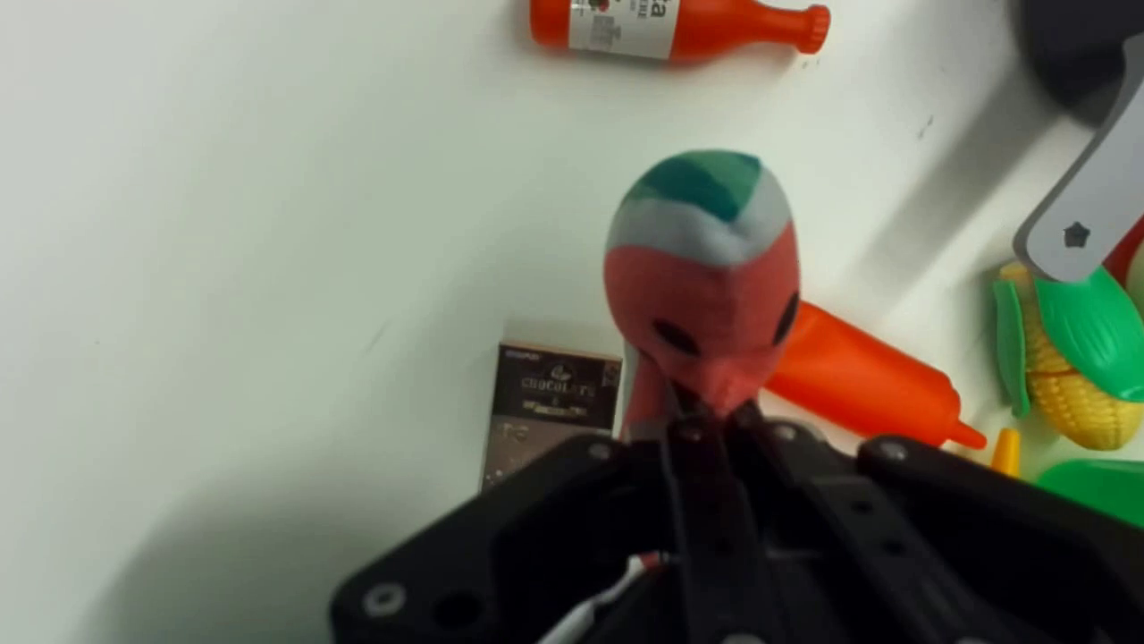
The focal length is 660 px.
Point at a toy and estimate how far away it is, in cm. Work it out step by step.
Position in the image: (681, 29)
Endpoints: (531, 30), (828, 30)
Span in pixels = 828 − 531 = 297 px
Physical span ≈ 11.0 cm
Distance from the camera = focal length × physical span ÷ span in pixels = 660 × 11.0 ÷ 297 = 24.4 cm
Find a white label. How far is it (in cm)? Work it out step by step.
Position in the image: (613, 37)
Endpoints: (569, 29), (674, 29)
Span in pixels = 674 − 569 = 105 px
Physical span ≈ 3.8 cm
Distance from the camera = focal length × physical span ÷ span in pixels = 660 × 3.8 ÷ 105 = 23.9 cm
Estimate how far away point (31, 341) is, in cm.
27.2
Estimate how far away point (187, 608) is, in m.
0.279
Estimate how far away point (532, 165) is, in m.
0.268
